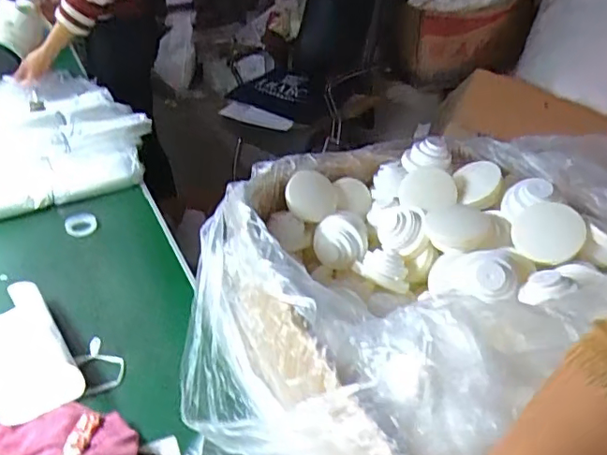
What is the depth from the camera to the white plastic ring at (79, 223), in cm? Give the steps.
Opposite edges: (64, 225), (98, 225)
Actual span across the view ≈ 6.7 cm
Span in the image = 98 - 64 = 34 px
Focal length ≈ 550 px
Distance from the camera = focal length × actual span / span in the image = 550 × 6.7 / 34 = 108.4 cm
